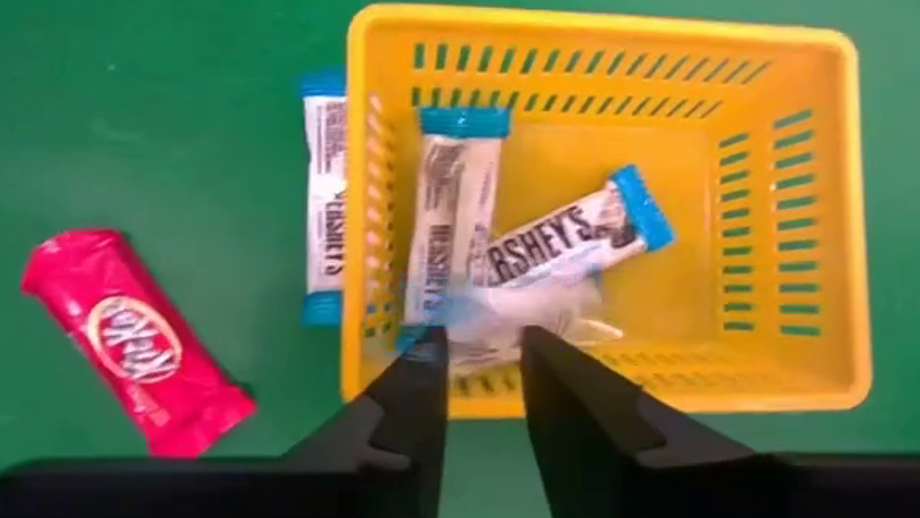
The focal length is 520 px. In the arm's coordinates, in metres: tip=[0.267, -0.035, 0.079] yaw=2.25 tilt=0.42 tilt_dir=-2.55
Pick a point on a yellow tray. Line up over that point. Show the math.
Yellow tray: at (830, 222)
Spot straight below the gripper: (466, 328)
Error right in the picture ≈ 0.109 m
Error up in the picture ≈ 0.035 m
Picture right, in the arm's axes = (cos(yaw), sin(yaw)) = (cos(2.25), sin(2.25)) = (-0.628, 0.778)
Picture up, in the arm's axes = (-sin(yaw), cos(yaw)) = (-0.778, -0.628)
Move = error right × picture right + error up × picture up = 0.109 × (-0.628, 0.778) + 0.035 × (-0.778, -0.628) = (-0.096, 0.063) m
Target = tip + move = (0.267, -0.035) + (-0.096, 0.063) = (0.171, 0.028) m
Length of the move = √((-0.096)² + 0.063²) = 0.115 m
Lined up before moving (within 0.02 m)? 0.115 ≥ 0.02, so no
